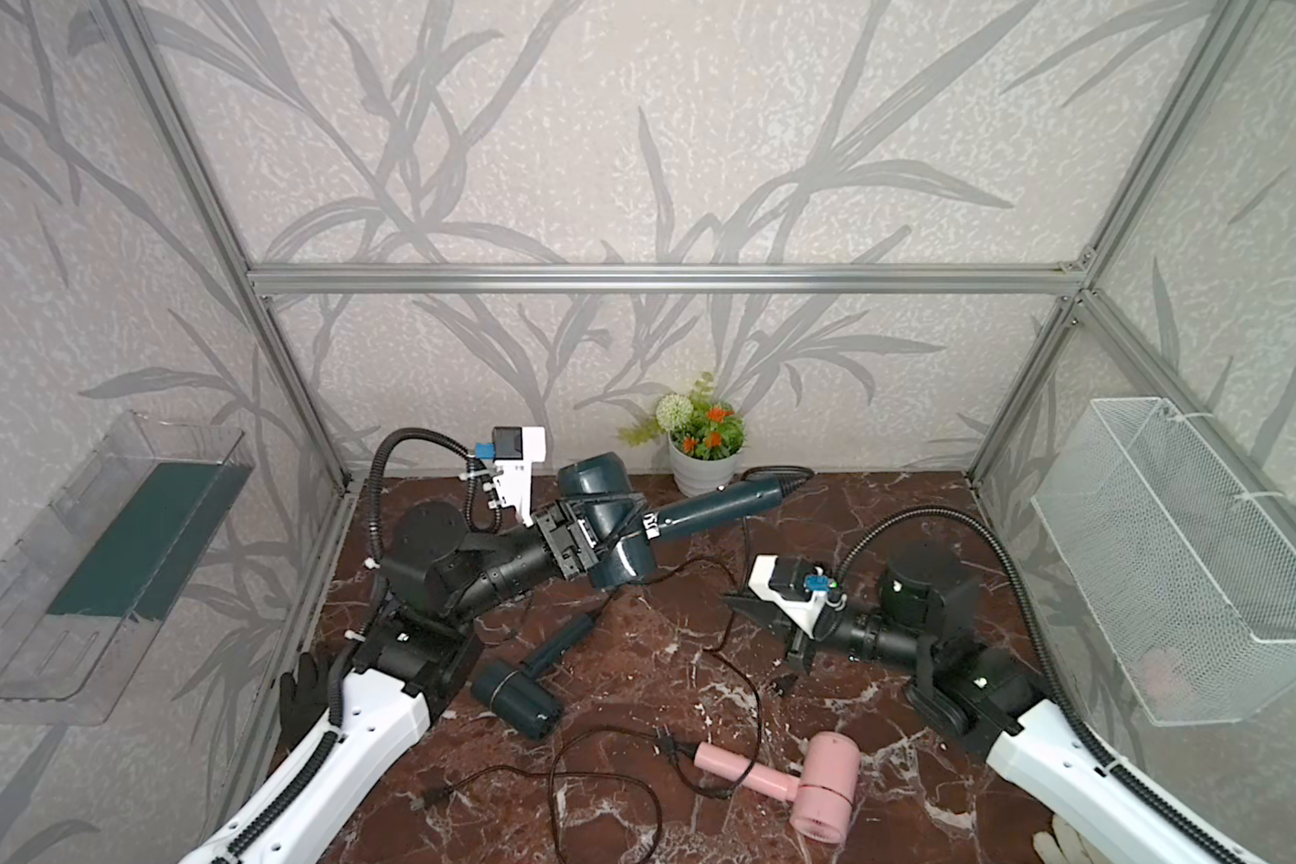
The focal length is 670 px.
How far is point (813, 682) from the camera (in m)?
0.973
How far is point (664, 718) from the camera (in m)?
0.935
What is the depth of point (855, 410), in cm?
117.7
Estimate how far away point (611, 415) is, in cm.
118.6
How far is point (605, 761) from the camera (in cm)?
89.5
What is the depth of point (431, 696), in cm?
53.3
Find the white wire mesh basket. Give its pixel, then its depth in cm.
(1203, 605), 64.6 cm
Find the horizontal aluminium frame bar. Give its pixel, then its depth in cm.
(1053, 278), 95.1 cm
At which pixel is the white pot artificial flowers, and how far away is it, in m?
(705, 437), 1.077 m
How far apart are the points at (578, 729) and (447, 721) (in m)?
0.183
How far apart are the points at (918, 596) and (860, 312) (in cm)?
64.0
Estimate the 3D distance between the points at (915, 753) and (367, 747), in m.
0.723
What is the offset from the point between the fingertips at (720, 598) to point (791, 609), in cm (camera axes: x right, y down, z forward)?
4.9, 0.0, -9.9
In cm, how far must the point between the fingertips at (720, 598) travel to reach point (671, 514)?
11.2
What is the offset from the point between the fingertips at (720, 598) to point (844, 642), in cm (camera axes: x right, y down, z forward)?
10.2, 3.2, -7.5
